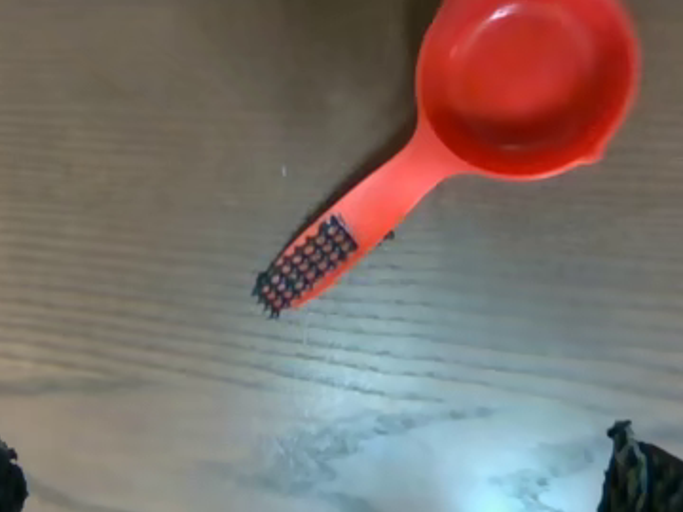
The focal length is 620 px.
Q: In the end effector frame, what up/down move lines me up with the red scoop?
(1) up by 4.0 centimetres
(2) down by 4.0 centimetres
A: (1) up by 4.0 centimetres
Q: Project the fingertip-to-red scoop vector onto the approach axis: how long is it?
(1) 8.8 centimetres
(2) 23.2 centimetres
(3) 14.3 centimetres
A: (3) 14.3 centimetres
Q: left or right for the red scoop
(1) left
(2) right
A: (2) right
